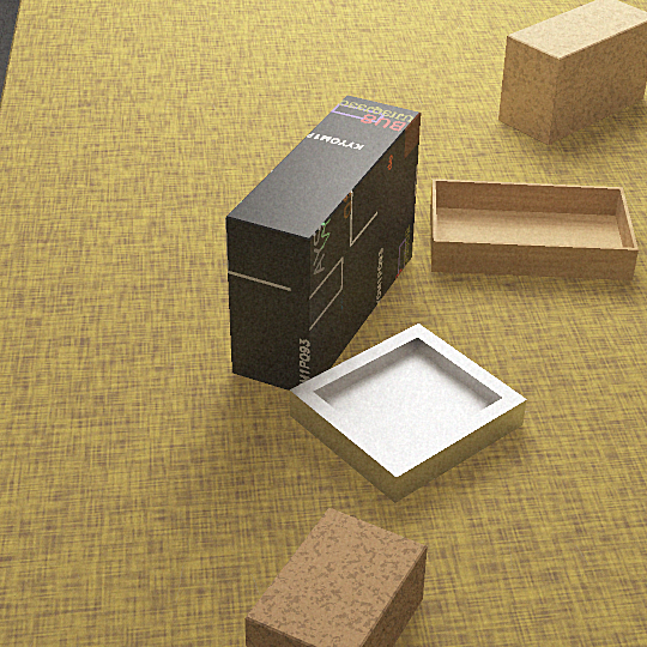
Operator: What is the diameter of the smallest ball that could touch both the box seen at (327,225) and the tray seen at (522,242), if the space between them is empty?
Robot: Approximately 1.2 cm
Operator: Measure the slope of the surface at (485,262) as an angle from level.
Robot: Approximately 90 deg
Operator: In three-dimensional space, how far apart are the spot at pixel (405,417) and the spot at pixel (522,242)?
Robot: Approximately 19.2 cm
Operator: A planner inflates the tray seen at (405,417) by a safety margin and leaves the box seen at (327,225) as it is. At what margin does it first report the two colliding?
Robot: Approximately 0.4 cm
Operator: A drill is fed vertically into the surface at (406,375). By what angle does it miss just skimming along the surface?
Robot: Approximately 90 deg
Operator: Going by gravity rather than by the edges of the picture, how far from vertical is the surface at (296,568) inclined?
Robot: Approximately 90 deg
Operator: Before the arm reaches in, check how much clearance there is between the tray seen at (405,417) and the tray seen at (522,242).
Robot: Approximately 7.6 cm
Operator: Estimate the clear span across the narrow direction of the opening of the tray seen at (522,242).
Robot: Approximately 6.8 cm
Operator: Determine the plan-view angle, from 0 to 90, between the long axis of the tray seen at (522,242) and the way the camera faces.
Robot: Approximately 87 deg
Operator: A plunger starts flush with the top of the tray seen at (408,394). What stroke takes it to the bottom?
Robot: Approximately 0.9 cm
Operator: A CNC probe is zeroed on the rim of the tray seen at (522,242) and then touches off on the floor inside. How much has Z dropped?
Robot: Approximately 2.0 cm
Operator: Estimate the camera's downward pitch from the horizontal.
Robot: Approximately 37 deg
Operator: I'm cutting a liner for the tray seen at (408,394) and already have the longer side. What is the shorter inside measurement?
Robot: Approximately 6.5 cm
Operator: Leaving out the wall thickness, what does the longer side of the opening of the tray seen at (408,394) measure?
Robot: Approximately 7.3 cm
